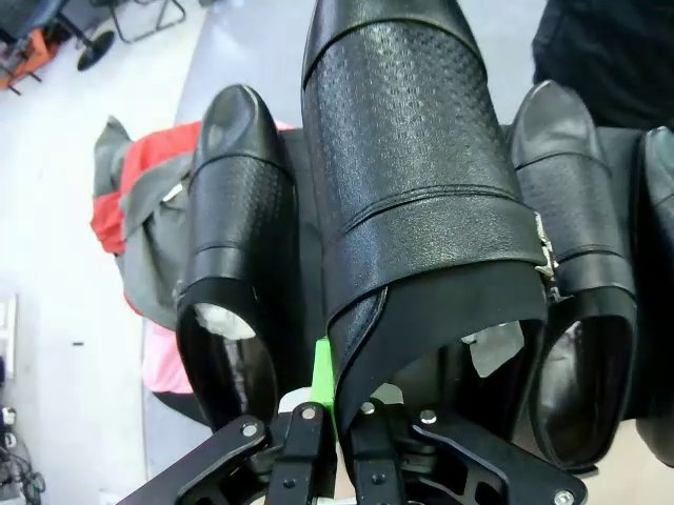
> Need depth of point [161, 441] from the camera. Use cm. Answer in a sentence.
From where the picture was taken, point [161, 441] is about 127.9 cm away.
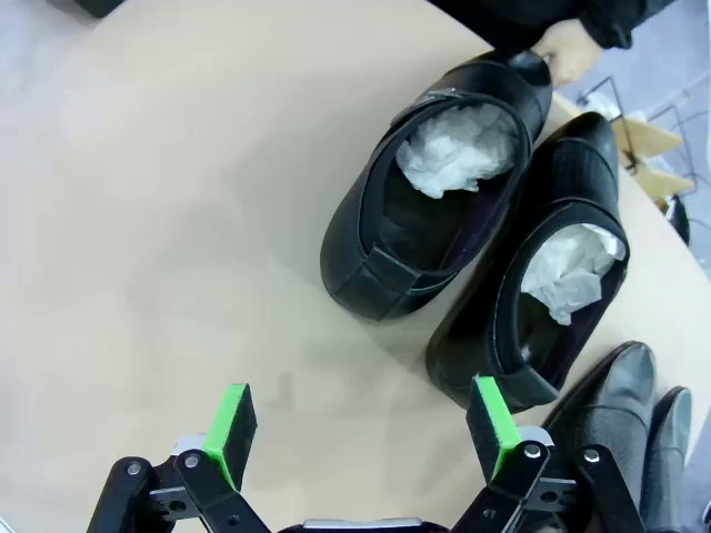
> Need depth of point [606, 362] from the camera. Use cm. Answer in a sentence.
From where the picture was taken, point [606, 362] is about 27.3 cm away.
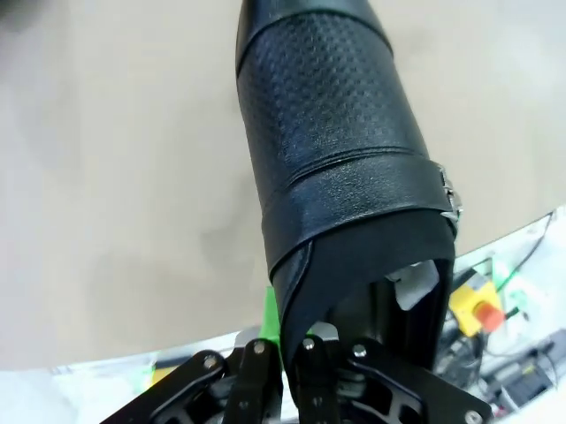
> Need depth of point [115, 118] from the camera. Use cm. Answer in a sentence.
From where the picture was taken, point [115, 118] is about 22.4 cm away.
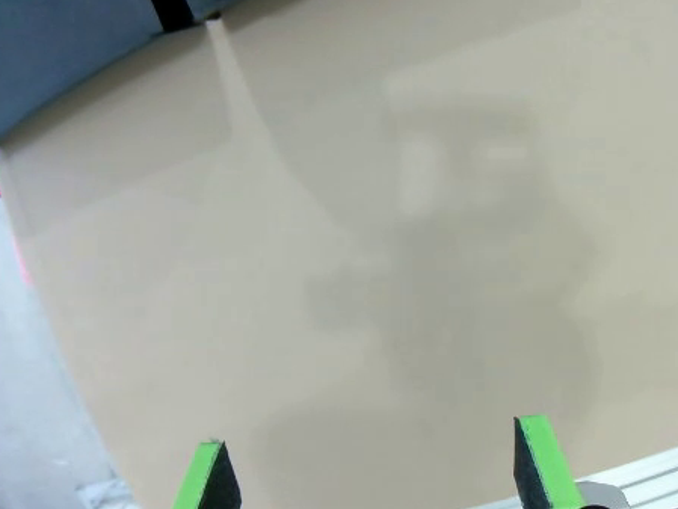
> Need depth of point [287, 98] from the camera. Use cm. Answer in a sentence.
From where the picture was taken, point [287, 98] is about 34.4 cm away.
